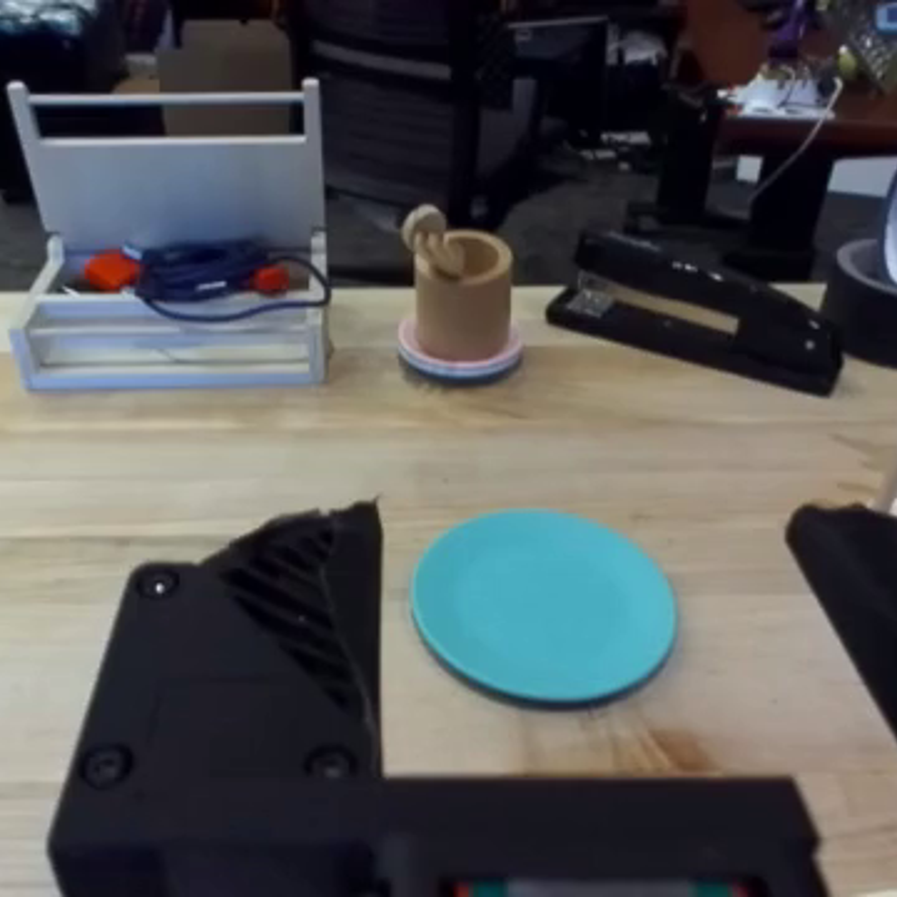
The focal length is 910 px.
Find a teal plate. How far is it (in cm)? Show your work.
Location: (541, 596)
Edge pixels: (412, 607), (673, 607)
Size in the image = 673 − 412 = 261 px
True size ≈ 11.3 cm
Distance = focal length × true size / size in the image = 910 × 11.3 / 261 = 39.4 cm
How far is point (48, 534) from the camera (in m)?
0.445
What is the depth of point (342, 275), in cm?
246.5
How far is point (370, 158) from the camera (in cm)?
193.7
